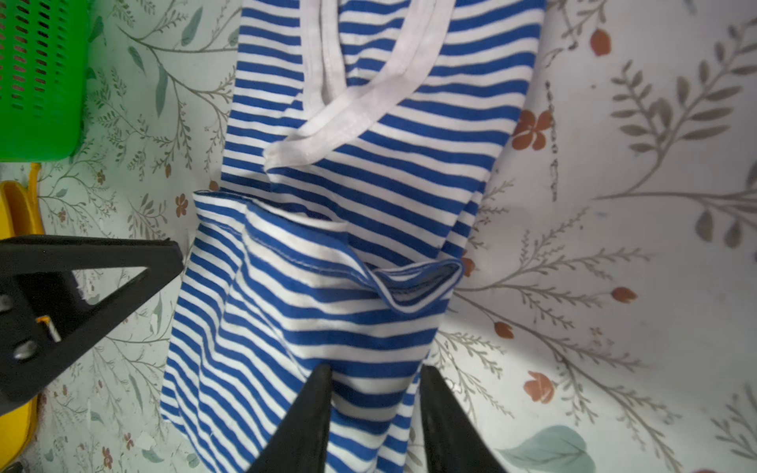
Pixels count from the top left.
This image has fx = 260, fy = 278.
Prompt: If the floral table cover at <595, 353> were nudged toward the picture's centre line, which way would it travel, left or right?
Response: left

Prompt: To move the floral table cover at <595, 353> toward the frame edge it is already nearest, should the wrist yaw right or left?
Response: left

